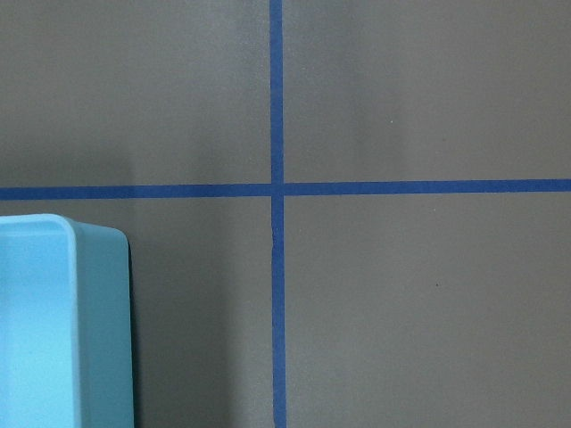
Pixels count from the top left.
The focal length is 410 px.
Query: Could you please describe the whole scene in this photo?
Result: The photo shows a plain grey surface crossed by two dark blue lines, one vertical and one horizontal. A light blue, open container is partly visible at the lower left. The rest of the surface looks empty.
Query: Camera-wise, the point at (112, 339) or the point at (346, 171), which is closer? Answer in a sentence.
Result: Pretty sure it's the point at (112, 339).
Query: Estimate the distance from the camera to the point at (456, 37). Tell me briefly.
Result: 33.4 cm, roughly.
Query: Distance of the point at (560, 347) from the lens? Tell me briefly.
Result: 33.0 cm.
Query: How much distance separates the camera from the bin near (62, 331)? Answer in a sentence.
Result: It's about 32.5 cm away.
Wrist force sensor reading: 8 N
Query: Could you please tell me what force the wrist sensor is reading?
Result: The wrist force sensor is reading 8 N.
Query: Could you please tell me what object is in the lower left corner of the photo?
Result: A light blue bin
